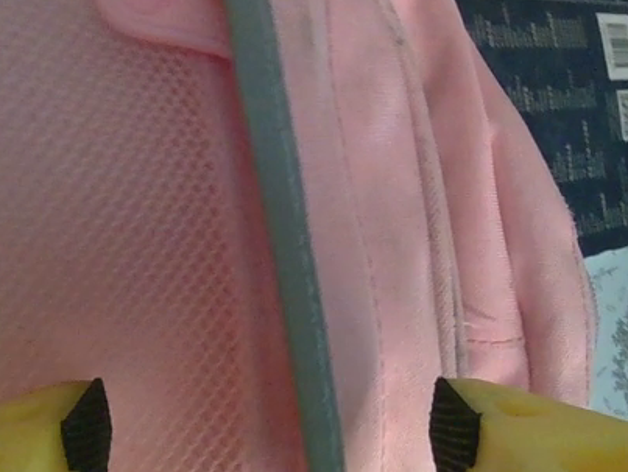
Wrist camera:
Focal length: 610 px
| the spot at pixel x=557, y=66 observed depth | 11.1 inches. |
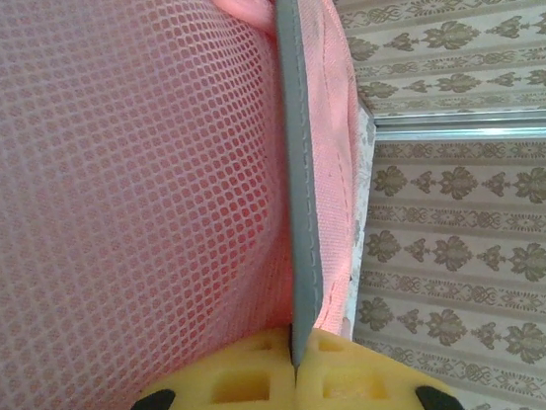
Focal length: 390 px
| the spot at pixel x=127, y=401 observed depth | 2.9 inches. |
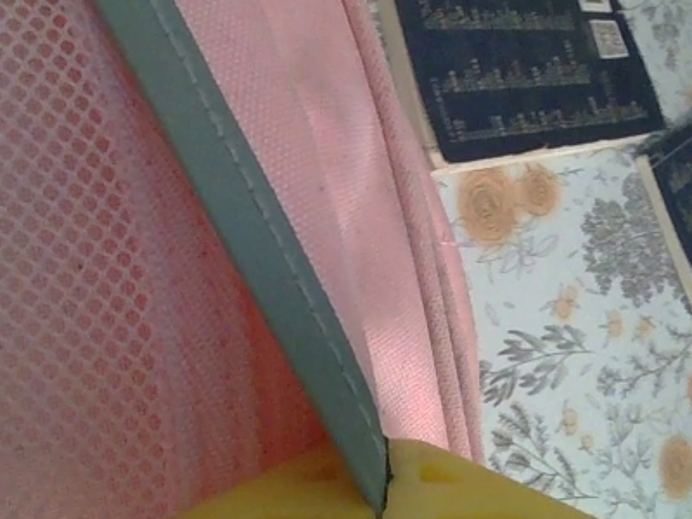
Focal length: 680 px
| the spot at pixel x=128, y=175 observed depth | 4.1 inches. |
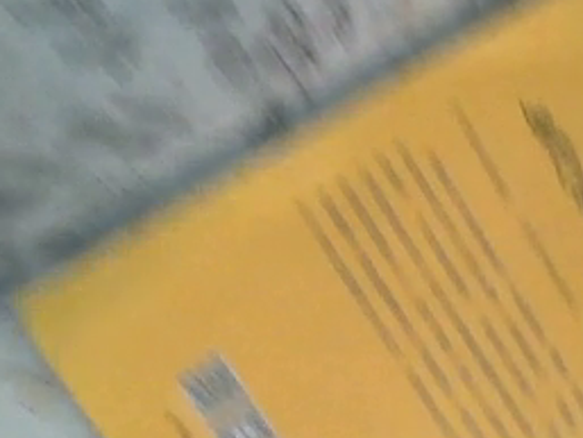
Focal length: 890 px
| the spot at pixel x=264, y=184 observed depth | 10.1 inches. |
